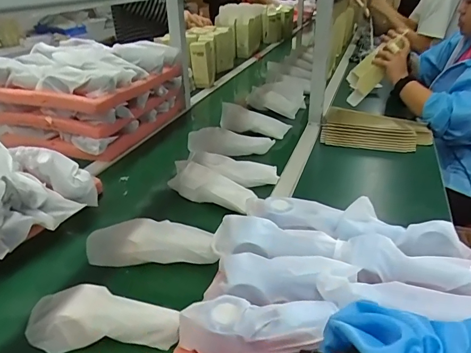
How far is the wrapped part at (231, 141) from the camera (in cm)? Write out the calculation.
Edges: (188, 135), (273, 145)
Physical size: about 21.5 cm
Size in the image = sqrt((273 - 188)^2 + (145 - 135)^2) = 86 px
Focal length: about 390 px
Distance from the camera = focal length * physical size / size in the image = 390 * 21.5 / 86 = 97.5 cm
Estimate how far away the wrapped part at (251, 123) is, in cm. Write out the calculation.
Edges: (221, 104), (291, 127)
Physical size: about 20.5 cm
Size in the image = sqrt((291 - 221)^2 + (127 - 104)^2) = 74 px
Distance from the camera = focal length * physical size / size in the image = 390 * 20.5 / 74 = 108.0 cm
